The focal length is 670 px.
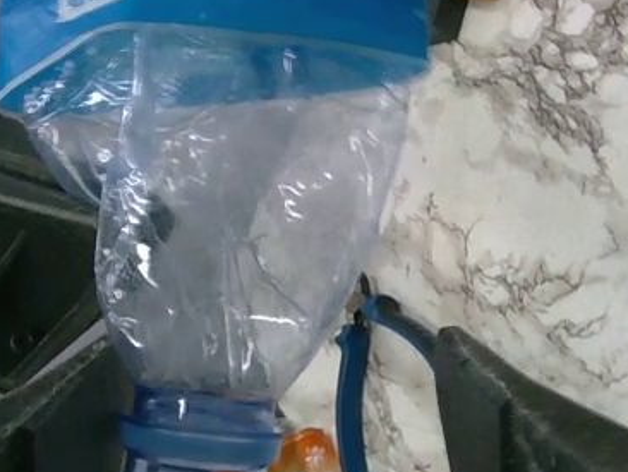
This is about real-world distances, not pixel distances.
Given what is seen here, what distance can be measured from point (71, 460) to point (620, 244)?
31.0 cm

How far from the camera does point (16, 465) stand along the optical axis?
83 mm

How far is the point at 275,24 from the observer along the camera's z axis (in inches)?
4.66

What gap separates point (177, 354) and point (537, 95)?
1.173 ft

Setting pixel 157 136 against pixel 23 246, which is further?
pixel 23 246

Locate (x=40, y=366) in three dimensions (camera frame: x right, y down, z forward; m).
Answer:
(-0.073, 0.035, 0.177)

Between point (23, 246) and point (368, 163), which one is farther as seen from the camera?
point (23, 246)

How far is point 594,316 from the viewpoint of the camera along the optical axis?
34.2cm

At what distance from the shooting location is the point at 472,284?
0.42 metres

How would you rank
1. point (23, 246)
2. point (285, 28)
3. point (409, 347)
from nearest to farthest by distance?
point (285, 28) < point (23, 246) < point (409, 347)

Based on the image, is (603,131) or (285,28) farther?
(603,131)

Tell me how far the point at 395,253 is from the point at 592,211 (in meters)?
0.16

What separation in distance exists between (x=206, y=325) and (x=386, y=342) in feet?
1.19

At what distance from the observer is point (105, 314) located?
0.12 m

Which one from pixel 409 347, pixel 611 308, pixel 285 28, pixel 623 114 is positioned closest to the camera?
pixel 285 28

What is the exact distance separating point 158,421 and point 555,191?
32.1cm

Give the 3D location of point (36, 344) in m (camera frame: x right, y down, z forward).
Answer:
(-0.074, 0.029, 0.178)

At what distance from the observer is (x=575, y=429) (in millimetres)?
86

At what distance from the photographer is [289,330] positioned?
0.406ft

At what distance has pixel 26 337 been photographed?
18.2 cm

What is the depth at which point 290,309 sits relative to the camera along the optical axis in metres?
0.12

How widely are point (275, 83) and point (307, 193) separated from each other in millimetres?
21

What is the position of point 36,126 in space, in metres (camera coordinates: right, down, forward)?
(-0.056, -0.022, 0.135)
